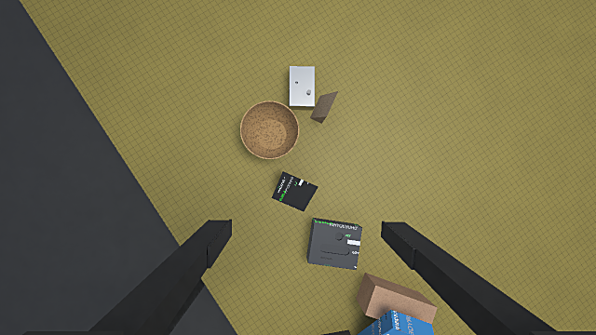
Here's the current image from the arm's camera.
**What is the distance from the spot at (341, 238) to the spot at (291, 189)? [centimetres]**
11.9 cm

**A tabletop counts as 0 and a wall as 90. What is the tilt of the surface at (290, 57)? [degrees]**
0 deg

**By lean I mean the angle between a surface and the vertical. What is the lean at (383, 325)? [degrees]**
0 deg

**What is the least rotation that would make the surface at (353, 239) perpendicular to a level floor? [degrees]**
90 deg

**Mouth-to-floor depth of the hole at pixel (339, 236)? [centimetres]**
0.4 cm

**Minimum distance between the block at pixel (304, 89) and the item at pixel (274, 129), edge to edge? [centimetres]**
1.2 cm

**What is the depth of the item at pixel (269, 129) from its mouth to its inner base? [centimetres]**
4.3 cm

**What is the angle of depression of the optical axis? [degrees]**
86 deg

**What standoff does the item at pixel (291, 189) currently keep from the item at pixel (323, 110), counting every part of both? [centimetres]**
10.9 cm

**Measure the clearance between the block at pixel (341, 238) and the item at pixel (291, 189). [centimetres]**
1.9 cm

